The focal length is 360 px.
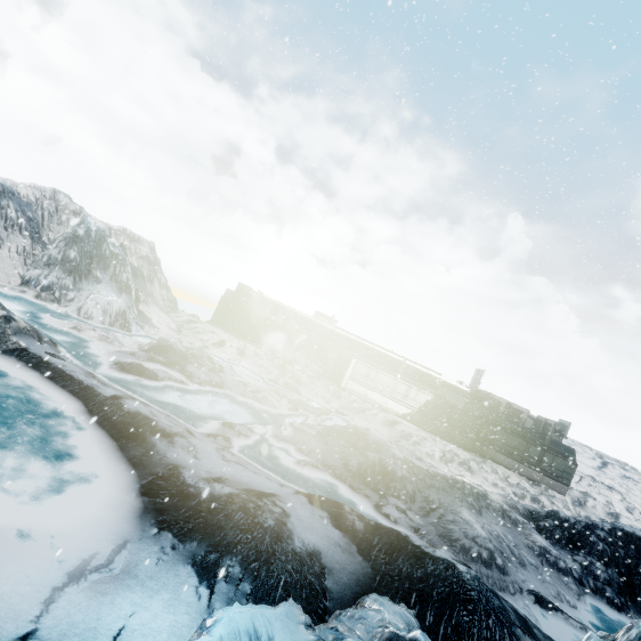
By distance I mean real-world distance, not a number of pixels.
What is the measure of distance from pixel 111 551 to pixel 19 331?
392 inches

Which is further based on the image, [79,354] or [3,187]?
[3,187]

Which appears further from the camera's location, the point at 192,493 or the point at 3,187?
the point at 3,187

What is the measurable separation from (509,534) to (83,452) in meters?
15.4

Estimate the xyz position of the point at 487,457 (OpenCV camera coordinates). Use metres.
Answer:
(13.05, 10.74, 29.44)

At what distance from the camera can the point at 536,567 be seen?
13.6m

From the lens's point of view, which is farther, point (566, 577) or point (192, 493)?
point (566, 577)

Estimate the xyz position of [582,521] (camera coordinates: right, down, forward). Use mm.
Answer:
(12246, 9413, 17858)

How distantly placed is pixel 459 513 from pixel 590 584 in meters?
6.15

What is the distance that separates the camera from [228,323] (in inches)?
1364

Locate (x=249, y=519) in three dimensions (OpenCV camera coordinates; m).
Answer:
(-1.47, 4.06, 7.63)

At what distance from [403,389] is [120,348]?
22043 millimetres

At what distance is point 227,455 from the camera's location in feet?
35.9

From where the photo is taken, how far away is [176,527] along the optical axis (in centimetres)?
709

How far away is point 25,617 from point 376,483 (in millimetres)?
11411

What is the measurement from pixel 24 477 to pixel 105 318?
1483 cm

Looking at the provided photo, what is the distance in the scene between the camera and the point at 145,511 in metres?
7.35

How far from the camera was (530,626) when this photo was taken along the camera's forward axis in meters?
9.36

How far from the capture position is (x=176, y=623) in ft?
17.7

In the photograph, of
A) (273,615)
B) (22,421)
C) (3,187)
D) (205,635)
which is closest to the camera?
(205,635)

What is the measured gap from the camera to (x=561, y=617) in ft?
37.7

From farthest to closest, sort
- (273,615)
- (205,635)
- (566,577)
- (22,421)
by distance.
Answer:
1. (566,577)
2. (22,421)
3. (273,615)
4. (205,635)

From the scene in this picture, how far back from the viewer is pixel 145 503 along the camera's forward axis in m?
7.57
